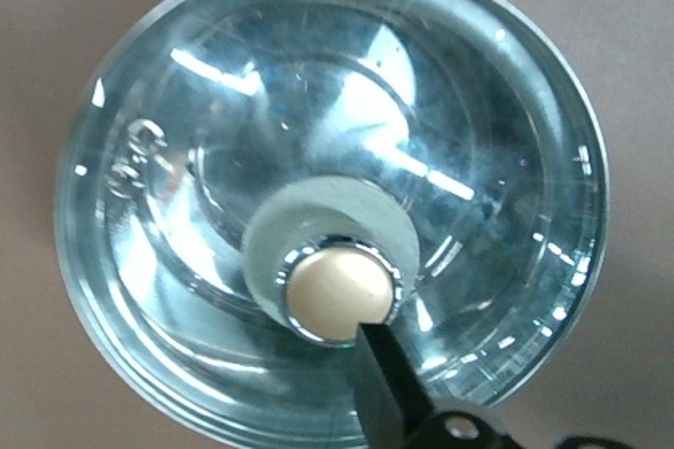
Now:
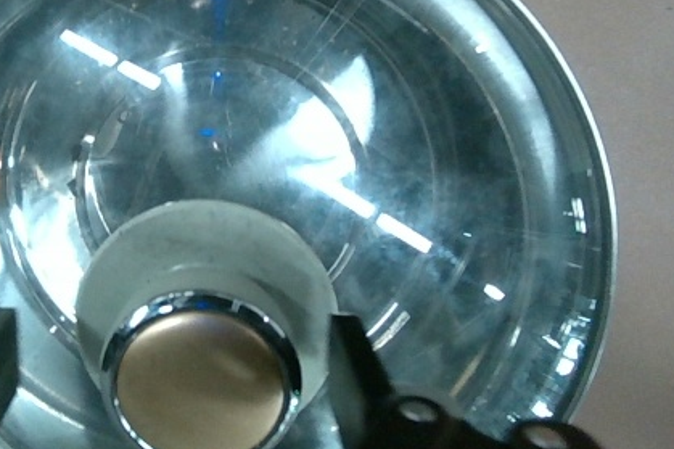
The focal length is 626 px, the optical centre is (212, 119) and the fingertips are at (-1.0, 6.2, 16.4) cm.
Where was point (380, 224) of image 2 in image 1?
[431, 179]
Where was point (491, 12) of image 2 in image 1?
[507, 29]
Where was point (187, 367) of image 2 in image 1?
[330, 282]
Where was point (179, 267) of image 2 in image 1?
[313, 221]
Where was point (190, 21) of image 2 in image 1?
[275, 37]
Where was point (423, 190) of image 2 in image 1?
[466, 153]
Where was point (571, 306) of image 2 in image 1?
[580, 231]
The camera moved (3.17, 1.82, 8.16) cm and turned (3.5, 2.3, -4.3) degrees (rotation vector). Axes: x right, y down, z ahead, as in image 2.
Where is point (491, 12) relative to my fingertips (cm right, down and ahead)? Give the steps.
In image 1: (507, 29)
Lens distortion: small
With the camera's turn undone = (507, 29) rotated by (-3.5, -2.3, 4.3) degrees = (480, 90)
Shift in y = 90 − 12 = 78 px
Pixels from centre = 90 − 119 = -29 px
Depth = (focal length × move down − pixels from centre × move ahead) / shift = (626 × 1.82 − (-29) × 8.16) / 78 = (1139.32 − (-236.64)) / 78 = 1375.96 / 78 = 17.6 cm
Right of the camera = (x − centre x) × depth / focal length = (491 − 212) × 17.6 / 626 = 7.8 cm
Down from the camera = (y − centre y) × depth / focal length = (12 − 119) × 17.6 / 626 = -3.0 cm
From the fingertips = (right, down, depth) − fingertips = (7.8, -3.0, 17.6) − (-1.0, 6.2, 16.4) = (8.8, -9.2, 1.2) cm
Would the fingertips close on that exact spot? no
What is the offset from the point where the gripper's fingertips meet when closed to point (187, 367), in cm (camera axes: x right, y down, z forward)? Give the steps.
In image 1: (330, 282)
Lens distortion: small
With the camera's turn undone = (330, 282) rotated by (-3.5, -2.3, 4.3) degrees = (292, 330)
Shift in x = 292 − 187 = 105 px
Pixels from centre = 292 − 212 = 80 px
Depth = (focal length × move right − pixels from centre × move ahead) / shift = (626 × 3.17 − 80 × 8.16) / 105 = (1984.42 − 652.8) / 105 = 1331.62 / 105 = 12.7 cm
Right of the camera = (x − centre x) × depth / focal length = (187 − 212) × 12.7 / 626 = -0.5 cm
Down from the camera = (y − centre y) × depth / focal length = (367 − 119) × 12.7 / 626 = 5.0 cm
From the fingertips = (right, down, depth) − fingertips = (-0.5, 5.0, 12.7) − (-1.0, 6.2, 16.4) = (0.5, -1.2, -3.7) cm
Would the fingertips close on that exact spot? maybe
